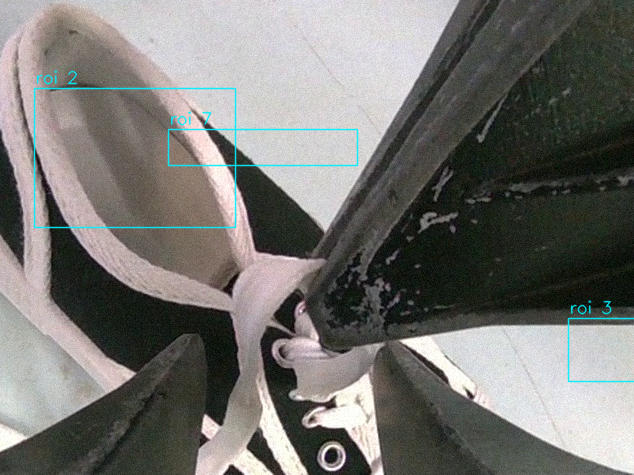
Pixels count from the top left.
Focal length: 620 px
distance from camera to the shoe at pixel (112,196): 17cm
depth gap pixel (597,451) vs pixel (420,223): 19cm
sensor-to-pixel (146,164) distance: 18cm
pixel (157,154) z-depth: 18cm
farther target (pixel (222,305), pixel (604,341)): pixel (604,341)
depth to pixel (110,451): 8cm
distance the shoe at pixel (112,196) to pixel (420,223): 11cm
